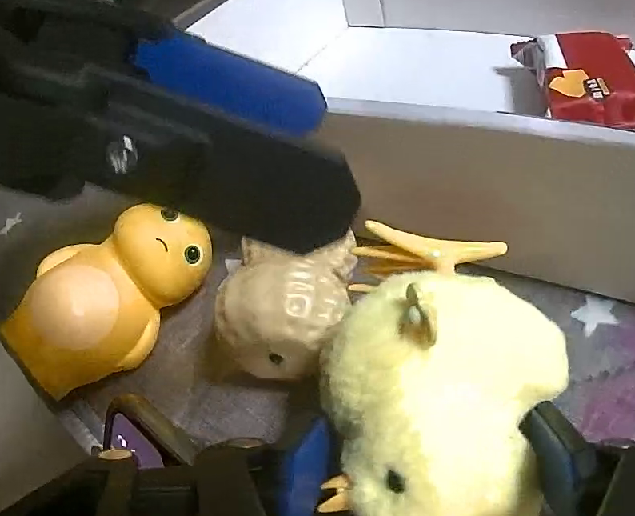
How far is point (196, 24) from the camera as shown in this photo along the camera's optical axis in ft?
0.952

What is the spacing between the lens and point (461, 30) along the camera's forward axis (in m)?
0.342

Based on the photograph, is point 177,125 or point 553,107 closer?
point 177,125

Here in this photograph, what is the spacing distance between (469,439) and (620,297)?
0.102 m

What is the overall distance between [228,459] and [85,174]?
49 millimetres

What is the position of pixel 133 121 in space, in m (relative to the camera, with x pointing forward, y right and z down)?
(0.082, -0.027, -0.020)

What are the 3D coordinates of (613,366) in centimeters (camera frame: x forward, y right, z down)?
(16.5, 9.0, 3.4)

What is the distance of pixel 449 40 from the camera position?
13.31 inches

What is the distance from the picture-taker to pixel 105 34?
0.157m

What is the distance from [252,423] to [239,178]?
122 millimetres

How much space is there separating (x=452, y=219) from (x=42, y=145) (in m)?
0.149

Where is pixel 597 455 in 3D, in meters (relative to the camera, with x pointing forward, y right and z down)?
(0.092, 0.048, 0.035)

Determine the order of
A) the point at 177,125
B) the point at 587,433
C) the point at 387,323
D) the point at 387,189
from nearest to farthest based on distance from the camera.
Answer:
the point at 177,125, the point at 387,323, the point at 587,433, the point at 387,189

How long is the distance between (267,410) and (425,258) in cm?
7.4

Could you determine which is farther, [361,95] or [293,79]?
[361,95]

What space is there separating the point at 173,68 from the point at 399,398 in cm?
11.6

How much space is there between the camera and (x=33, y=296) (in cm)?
20.6

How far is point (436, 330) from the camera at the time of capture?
12.0 cm

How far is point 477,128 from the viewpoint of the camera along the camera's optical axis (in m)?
0.162

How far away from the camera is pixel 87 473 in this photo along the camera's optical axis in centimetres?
8.3

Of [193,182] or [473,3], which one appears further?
[473,3]

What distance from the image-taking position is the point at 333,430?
0.131 m

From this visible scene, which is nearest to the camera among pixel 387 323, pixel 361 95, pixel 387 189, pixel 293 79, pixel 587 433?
pixel 387 323
